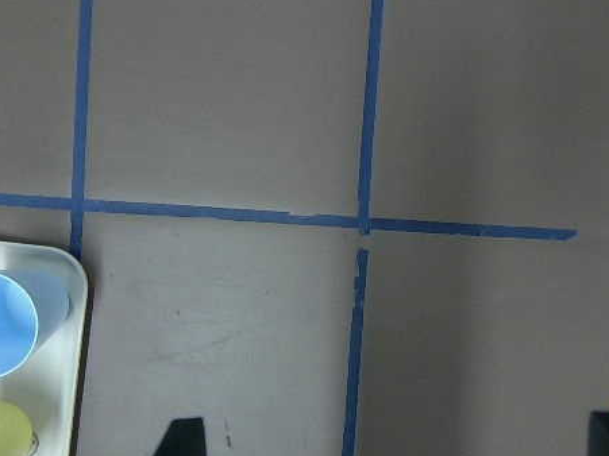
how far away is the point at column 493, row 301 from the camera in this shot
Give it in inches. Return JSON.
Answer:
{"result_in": 21.0}
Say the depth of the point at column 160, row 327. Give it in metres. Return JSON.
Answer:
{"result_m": 0.541}
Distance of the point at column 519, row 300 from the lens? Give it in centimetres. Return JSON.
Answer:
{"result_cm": 53.3}
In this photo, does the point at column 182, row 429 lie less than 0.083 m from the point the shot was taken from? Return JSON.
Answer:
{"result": false}
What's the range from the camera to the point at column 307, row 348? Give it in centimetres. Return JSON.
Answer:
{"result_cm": 54.0}
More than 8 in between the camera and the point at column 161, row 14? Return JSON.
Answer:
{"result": true}
